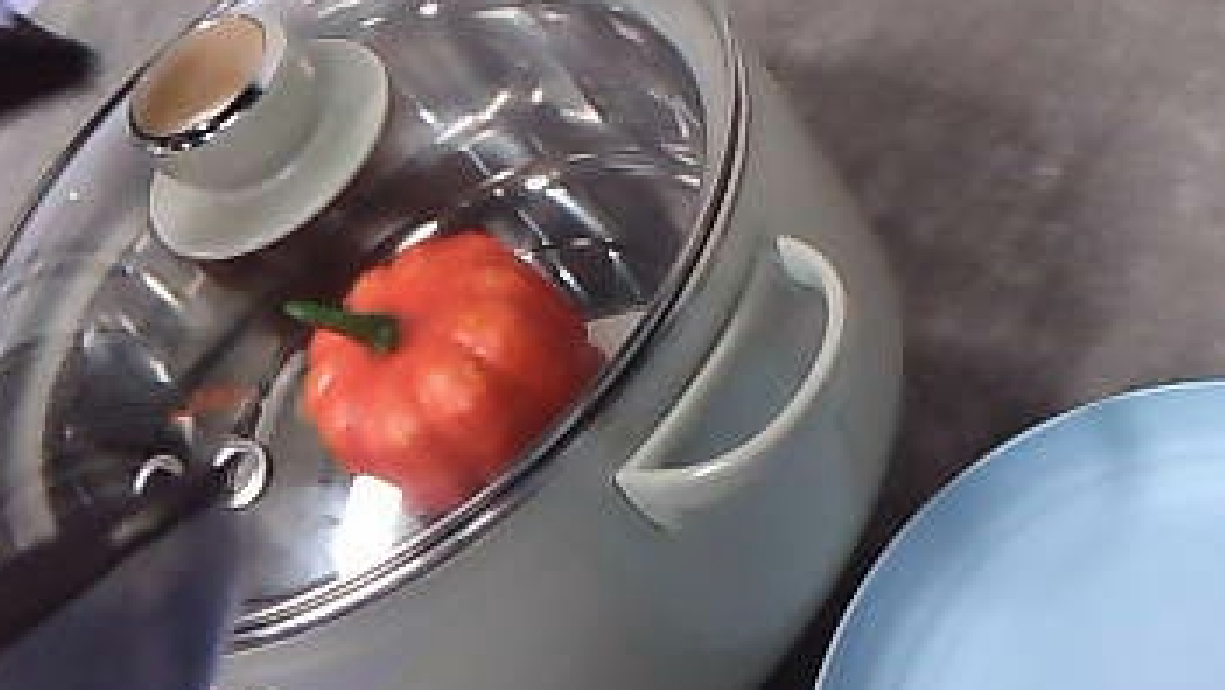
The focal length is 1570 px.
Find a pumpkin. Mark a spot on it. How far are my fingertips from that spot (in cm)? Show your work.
Where the fingertips would meet: pixel (793, 506), depth ~ 13.4 cm
Pumpkin: pixel (446, 362), depth ~ 42.2 cm
Ahead = object depth - fingertip depth = 42.2 - 13.4 = 28.8 cm
Right of the fingertips ~ -9.3 cm
Down from the fingertips ~ 1.7 cm
Distance = sqrt(ahead**2 + right**2 + down**2) = sqrt(28.8**2 + (-9.3)**2 + 1.7**2) = 30.3 cm
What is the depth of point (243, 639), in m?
0.34
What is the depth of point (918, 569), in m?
0.43
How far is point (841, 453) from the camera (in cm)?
40.3
